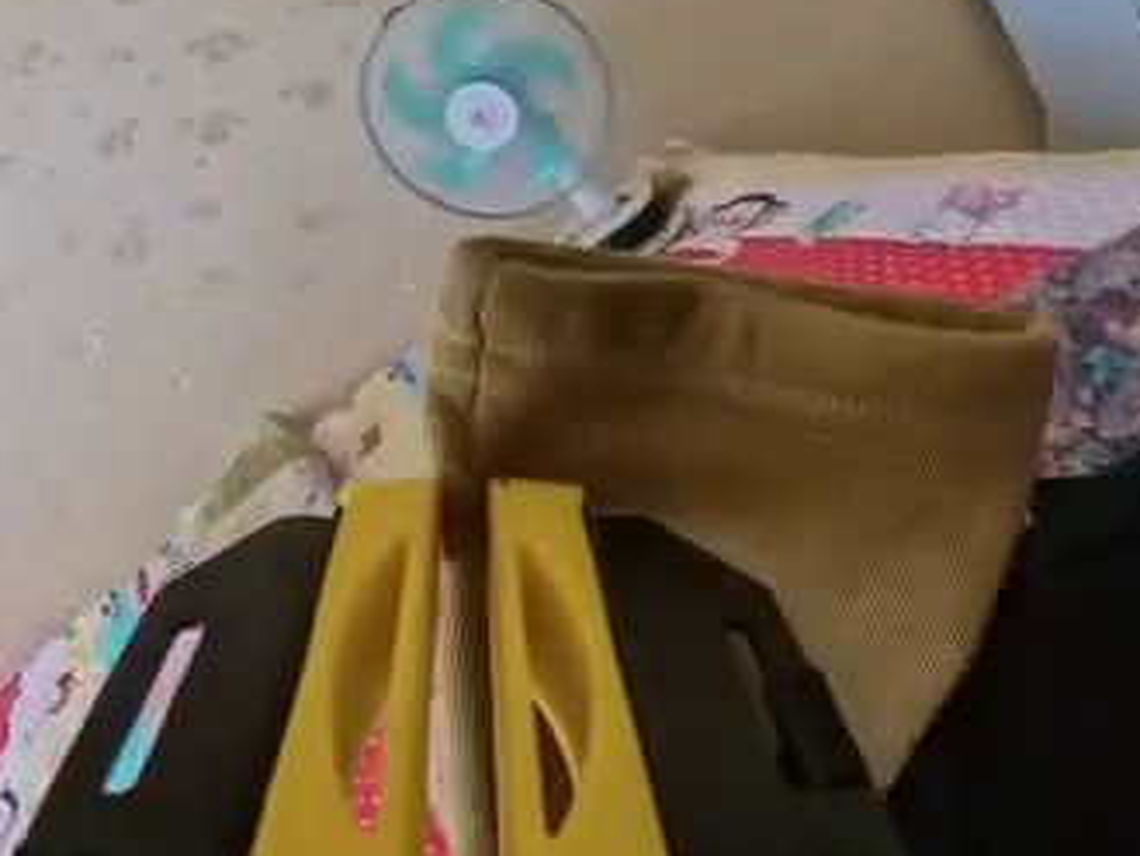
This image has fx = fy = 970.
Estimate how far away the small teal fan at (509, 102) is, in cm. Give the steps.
True span ≈ 37.4 cm
Endpoints: (362, 102), (611, 102)
Apparent span = 611 - 362 = 249 px
Depth = focal length × true span / apparent span = 970 × 37.4 / 249 = 145.7 cm
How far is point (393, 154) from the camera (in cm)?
142.7
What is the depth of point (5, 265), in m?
1.55
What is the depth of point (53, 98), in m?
1.49
